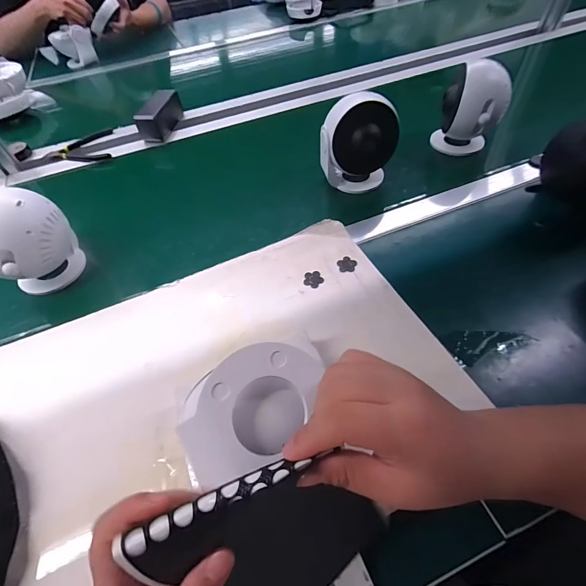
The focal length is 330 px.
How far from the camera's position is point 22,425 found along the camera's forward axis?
13.65 inches

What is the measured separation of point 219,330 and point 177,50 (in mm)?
1378

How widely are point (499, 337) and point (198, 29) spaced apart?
1653 millimetres

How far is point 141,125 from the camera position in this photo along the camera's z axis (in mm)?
693

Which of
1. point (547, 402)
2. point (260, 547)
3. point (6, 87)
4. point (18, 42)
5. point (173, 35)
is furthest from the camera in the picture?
point (173, 35)

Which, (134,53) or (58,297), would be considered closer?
(58,297)

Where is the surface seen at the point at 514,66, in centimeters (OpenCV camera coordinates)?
(68.7, -70.3, 103.0)

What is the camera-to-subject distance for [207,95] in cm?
141.6

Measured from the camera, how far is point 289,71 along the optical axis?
135.8 cm

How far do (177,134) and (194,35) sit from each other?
0.995 m

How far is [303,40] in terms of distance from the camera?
47.64 inches

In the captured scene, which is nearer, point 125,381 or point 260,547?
point 260,547

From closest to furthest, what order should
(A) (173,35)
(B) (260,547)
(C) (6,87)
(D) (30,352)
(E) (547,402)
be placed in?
1. (B) (260,547)
2. (E) (547,402)
3. (D) (30,352)
4. (C) (6,87)
5. (A) (173,35)

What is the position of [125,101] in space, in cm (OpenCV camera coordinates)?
(-58.7, -67.2, 116.5)

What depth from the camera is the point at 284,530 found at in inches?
9.54

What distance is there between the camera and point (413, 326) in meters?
0.379

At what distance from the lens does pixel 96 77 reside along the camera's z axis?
1.071 metres

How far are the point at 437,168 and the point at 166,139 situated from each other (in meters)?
0.560

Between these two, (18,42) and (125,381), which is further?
(18,42)

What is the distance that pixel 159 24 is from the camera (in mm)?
1257

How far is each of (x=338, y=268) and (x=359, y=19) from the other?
1318 millimetres

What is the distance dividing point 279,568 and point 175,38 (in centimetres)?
167.3

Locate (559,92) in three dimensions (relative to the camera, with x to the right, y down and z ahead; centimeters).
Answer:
(96.4, -72.5, 120.0)
